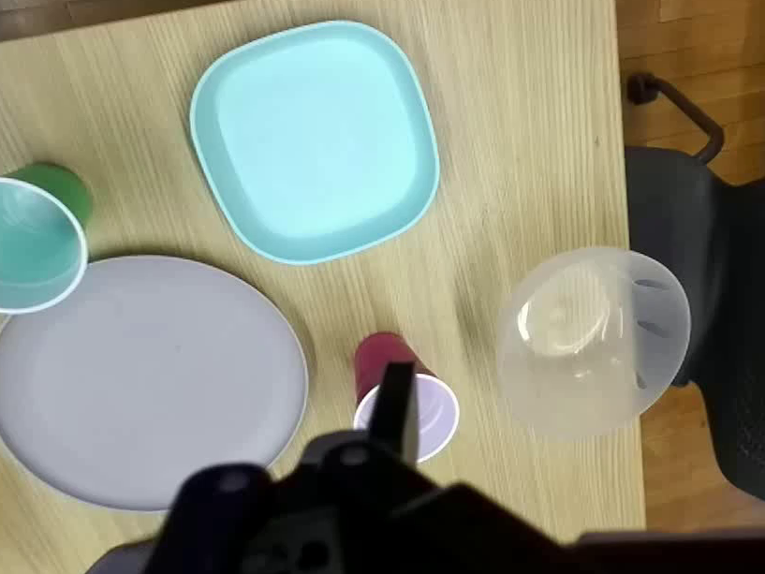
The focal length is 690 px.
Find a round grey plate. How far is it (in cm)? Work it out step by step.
Pixel: (149, 391)
Endpoints: (4, 442), (285, 318)
Size in pixels = sqrt((285 - 4)**2 + (442 - 318)**2) = 307 px
Real size ~ 27.0 cm
Depth = focal length * real size / size in pixels = 690 * 27.0 / 307 = 60.7 cm
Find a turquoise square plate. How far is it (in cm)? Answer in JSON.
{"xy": [317, 146], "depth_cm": 58.9}
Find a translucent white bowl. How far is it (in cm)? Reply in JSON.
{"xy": [566, 391], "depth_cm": 75.7}
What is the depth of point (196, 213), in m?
0.58
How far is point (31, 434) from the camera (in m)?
0.62
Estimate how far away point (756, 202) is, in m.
0.94
